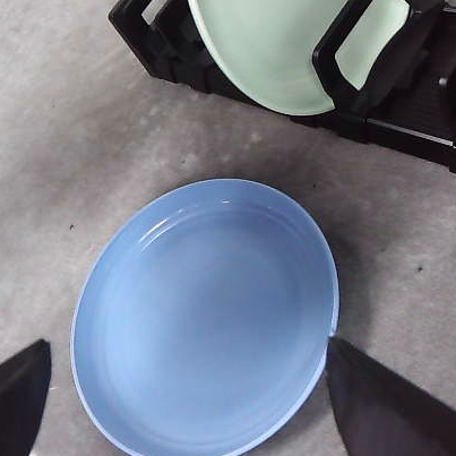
Q1. State the lateral offset of the blue plate at (206,319) with respect to the gripper tips. Use metres.
A1. 0.013 meters right

Q2. how far do I still have to push forward to be even with the blue plate at (206,319)
Use metres.
A2. approximately 0.207 meters

